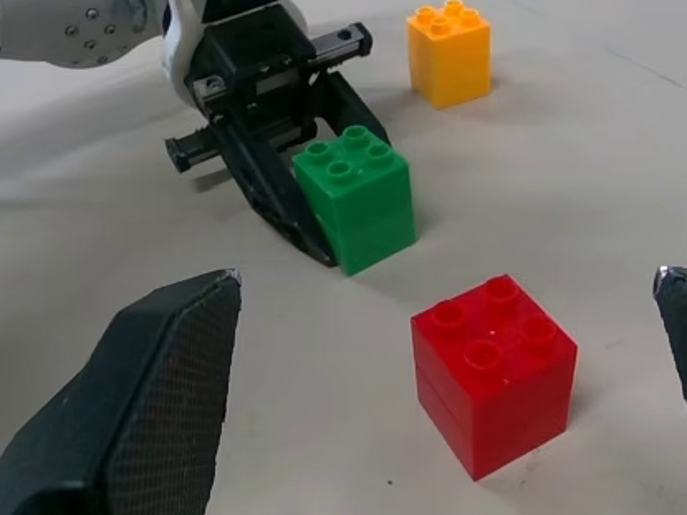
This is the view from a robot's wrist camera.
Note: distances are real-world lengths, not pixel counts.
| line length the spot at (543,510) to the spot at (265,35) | 0.197 m. |
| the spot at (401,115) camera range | 0.317 m. |
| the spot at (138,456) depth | 0.066 m. |
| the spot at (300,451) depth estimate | 0.189 m. |
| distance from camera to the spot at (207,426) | 0.088 m. |
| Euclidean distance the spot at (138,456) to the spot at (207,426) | 0.022 m. |
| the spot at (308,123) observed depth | 0.294 m. |
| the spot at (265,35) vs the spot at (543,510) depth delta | 0.094 m. |
